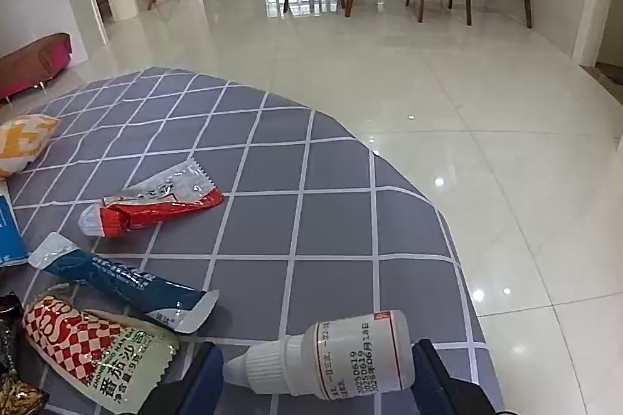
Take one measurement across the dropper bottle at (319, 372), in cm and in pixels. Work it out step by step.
True size ≈ 2.1 cm
Edge pixels: (312, 325), (324, 400)
Size in the image = √((324 - 312)² + (400 - 325)²) = 76 px
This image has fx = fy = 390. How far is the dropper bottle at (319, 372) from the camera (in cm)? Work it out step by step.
Distance = focal length · true size / size in the image = 390 · 2.1 / 76 = 10.8 cm
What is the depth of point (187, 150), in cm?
20.0
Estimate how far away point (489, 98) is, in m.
1.521
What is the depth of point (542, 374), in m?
0.761
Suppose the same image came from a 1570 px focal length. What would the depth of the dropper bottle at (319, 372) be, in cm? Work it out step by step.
Distance = focal length · true size / size in the image = 1570 · 2.1 / 76 = 43.4 cm
